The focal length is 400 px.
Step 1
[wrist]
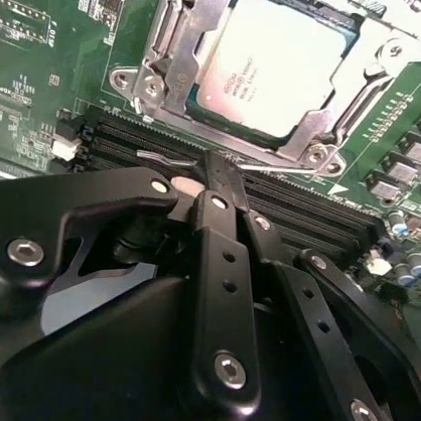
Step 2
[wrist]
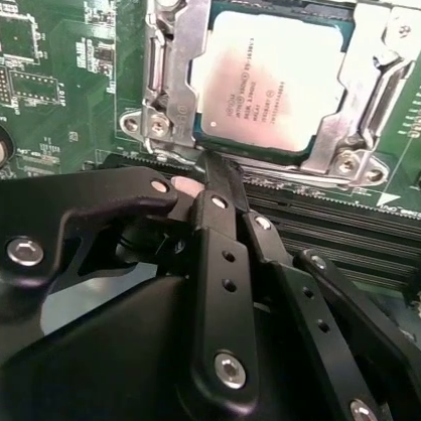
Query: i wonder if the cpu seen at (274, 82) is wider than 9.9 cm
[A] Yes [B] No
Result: B
